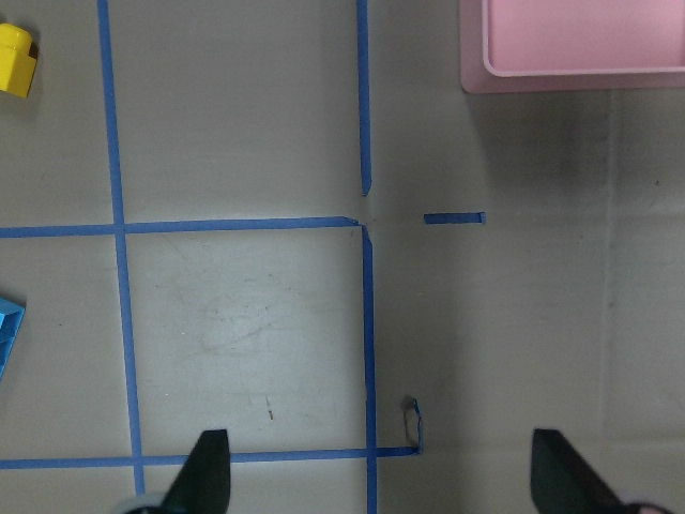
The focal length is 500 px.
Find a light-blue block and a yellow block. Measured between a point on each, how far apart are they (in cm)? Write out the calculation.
Light-blue block: at (11, 311), depth ≈ 47.3 cm
Yellow block: at (17, 64), depth ≈ 43.9 cm
Offset across the image ≈ 22.5 cm
Depth offset = 47.3 - 43.9 = 3.4 cm
Straight-line distance = sqrt(offset across the image^2 + depth offset^2) = sqrt(22.5^2 + 3.4^2) = 22.8 cm
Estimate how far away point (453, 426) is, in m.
0.51
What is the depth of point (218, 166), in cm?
47.4
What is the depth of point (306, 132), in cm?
47.2
